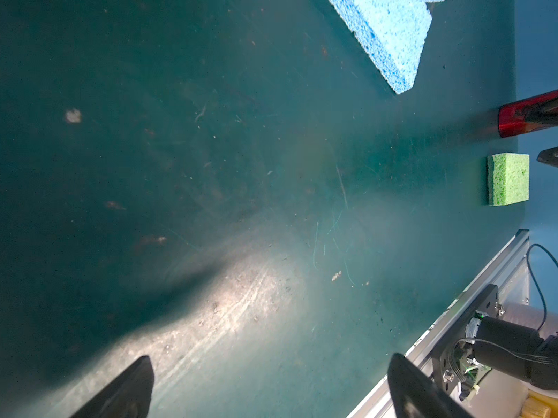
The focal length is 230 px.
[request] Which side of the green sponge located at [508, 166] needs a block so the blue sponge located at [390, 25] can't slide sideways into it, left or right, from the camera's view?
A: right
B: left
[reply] B
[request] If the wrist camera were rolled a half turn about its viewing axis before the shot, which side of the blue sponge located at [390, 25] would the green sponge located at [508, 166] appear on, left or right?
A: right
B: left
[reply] B
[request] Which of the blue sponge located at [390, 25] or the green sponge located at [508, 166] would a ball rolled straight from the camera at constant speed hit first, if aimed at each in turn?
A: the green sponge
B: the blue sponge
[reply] B
